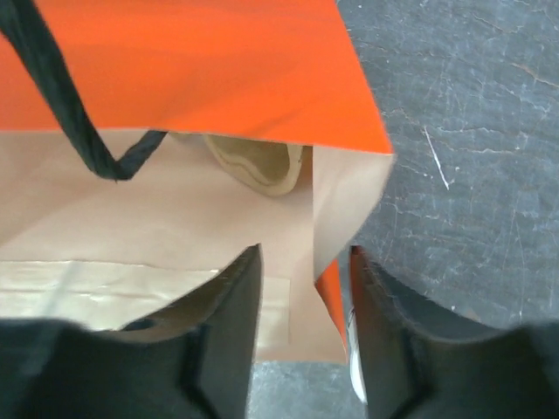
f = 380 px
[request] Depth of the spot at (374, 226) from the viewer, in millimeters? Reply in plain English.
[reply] The depth is 373 mm.
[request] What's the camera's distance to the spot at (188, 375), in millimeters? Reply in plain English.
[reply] I'd say 59 mm.
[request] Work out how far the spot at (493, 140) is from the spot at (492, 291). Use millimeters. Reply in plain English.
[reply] My estimate is 156 mm.
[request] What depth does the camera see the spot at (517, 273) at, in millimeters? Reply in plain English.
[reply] Around 370 mm.
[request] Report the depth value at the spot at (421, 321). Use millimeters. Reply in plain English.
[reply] Estimated at 72 mm.
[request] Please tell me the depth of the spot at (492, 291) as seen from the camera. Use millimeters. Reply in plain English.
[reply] Roughly 369 mm.
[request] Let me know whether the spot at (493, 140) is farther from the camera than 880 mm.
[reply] No.
